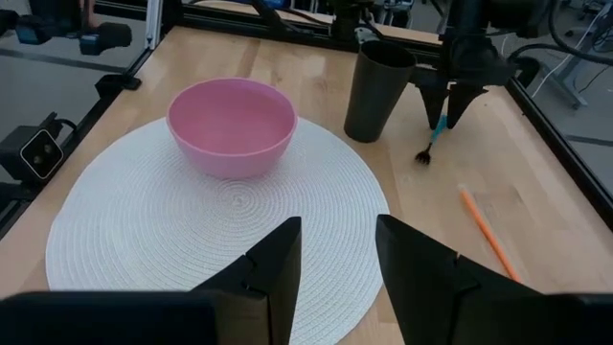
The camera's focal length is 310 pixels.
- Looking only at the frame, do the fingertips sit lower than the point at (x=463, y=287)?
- No.
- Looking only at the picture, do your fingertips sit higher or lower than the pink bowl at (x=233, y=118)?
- The fingertips are lower in the picture.
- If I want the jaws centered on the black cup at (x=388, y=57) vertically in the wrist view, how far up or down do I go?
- Shift 5.6 cm up to line up.
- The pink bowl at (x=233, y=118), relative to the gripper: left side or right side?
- The pink bowl at (x=233, y=118)? left.
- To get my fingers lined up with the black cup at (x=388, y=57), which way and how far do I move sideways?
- 10.3 cm to the right or so.
